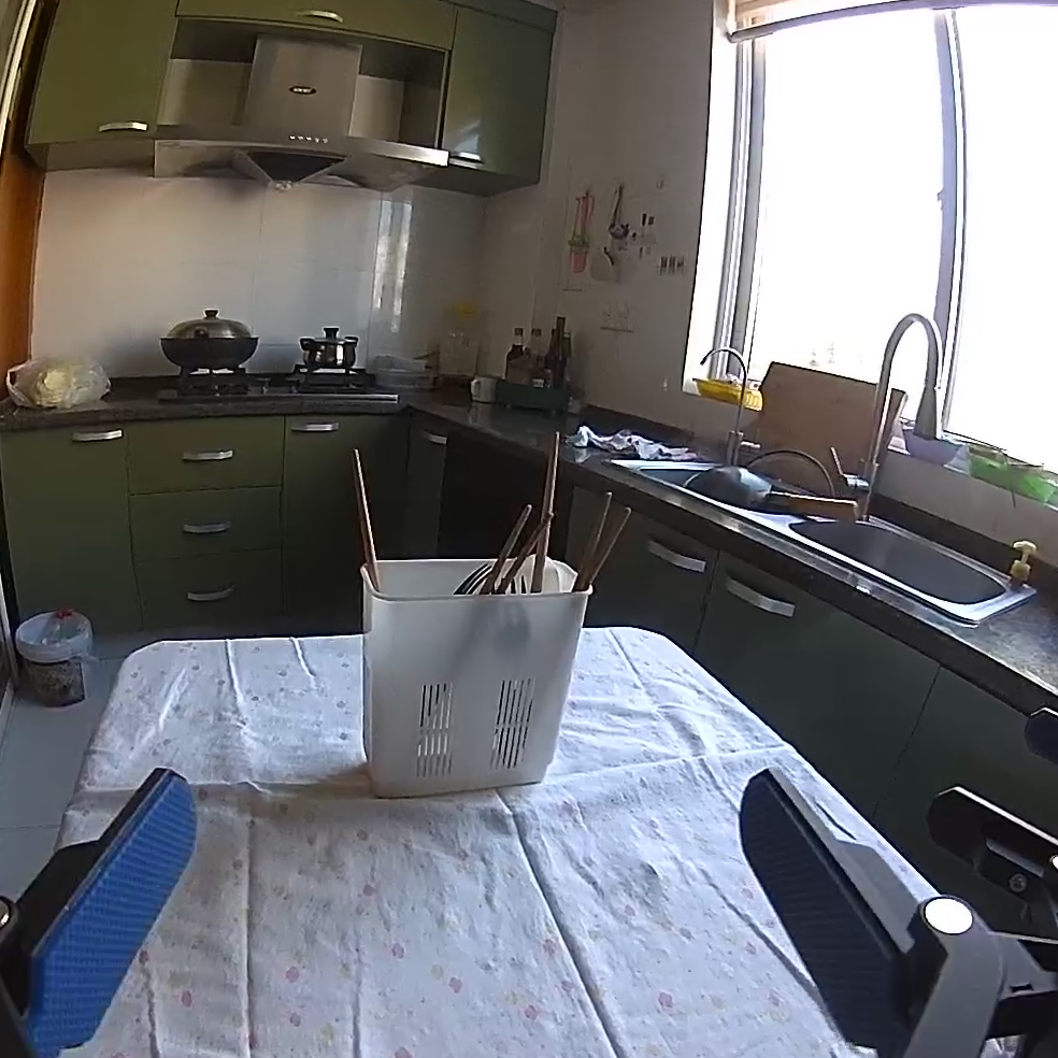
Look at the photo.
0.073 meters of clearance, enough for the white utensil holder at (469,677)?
No.
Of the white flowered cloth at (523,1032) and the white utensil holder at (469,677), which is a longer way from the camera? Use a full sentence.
Between the white flowered cloth at (523,1032) and the white utensil holder at (469,677), the one lying at greater depth is the white utensil holder.
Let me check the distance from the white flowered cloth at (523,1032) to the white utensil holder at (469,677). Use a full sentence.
Measured point to point, the white flowered cloth at (523,1032) and the white utensil holder at (469,677) are 0.224 meters apart.
